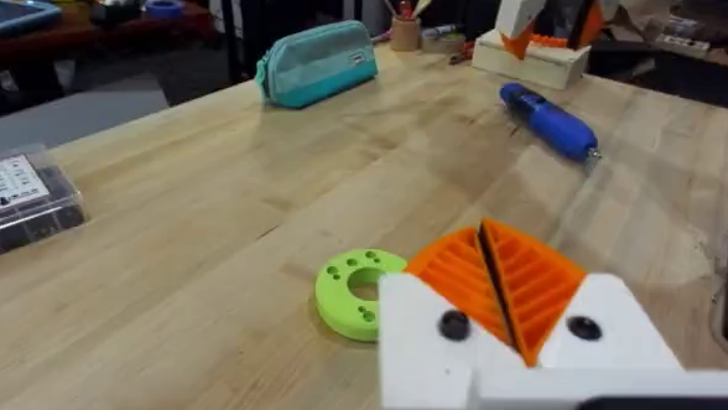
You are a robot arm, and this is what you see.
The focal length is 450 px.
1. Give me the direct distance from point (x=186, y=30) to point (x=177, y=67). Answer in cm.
153.5 centimetres.
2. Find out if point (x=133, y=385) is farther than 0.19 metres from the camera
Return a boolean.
True
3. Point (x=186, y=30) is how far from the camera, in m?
1.217 metres.
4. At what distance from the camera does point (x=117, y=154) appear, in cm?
52.4 centimetres.
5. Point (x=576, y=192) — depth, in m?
0.507 metres.
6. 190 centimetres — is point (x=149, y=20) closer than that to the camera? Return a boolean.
True
